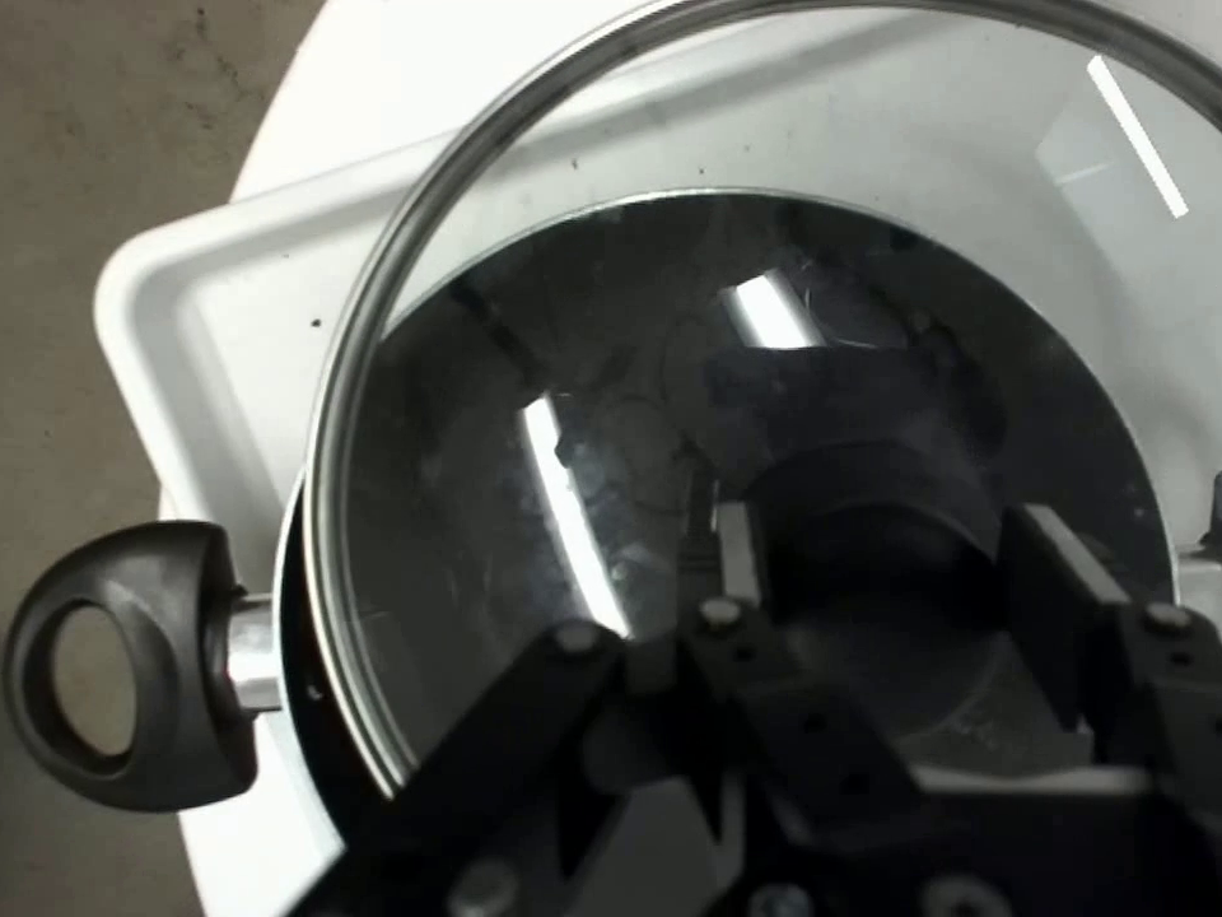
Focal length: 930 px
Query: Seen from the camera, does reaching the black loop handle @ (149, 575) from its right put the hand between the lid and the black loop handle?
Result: Yes
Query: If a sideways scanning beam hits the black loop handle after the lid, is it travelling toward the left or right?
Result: Left
